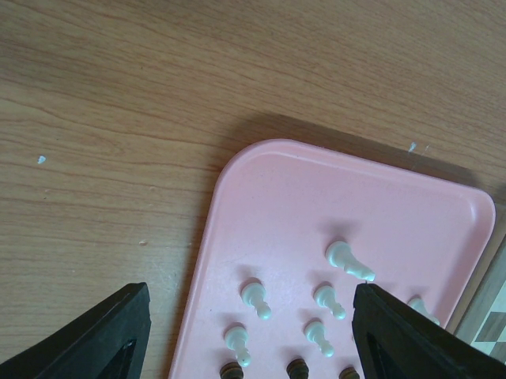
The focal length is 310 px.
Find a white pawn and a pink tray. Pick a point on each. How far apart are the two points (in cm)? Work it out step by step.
White pawn: at (337, 254), depth ≈ 19.9 cm
Pink tray: at (288, 197), depth ≈ 18.4 cm
Gap in the image plane ≈ 5.0 cm
Depth gap = 19.9 − 18.4 = 1.5 cm
Total distance = √(gap in the image plane² + depth gap²) = √(5.0² + 1.5²) = 5.2 cm
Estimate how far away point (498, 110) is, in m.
0.216
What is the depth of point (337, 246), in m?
0.202
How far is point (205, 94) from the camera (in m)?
0.153
